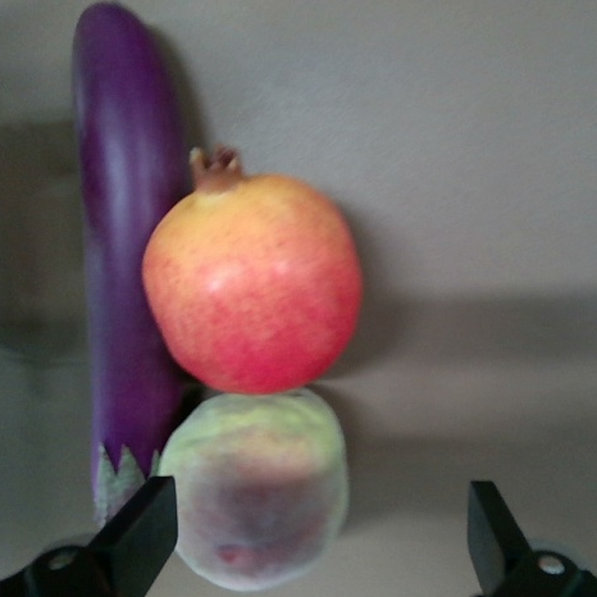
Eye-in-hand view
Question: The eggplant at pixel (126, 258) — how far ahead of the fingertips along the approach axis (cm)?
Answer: 4 centimeters

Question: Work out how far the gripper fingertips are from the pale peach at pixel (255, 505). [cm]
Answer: 3 centimeters

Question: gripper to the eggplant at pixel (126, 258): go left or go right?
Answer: left

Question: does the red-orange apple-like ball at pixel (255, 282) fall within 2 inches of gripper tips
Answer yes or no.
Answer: no

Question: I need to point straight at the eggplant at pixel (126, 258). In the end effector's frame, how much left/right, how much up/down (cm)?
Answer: left: 8 centimeters; up: 8 centimeters

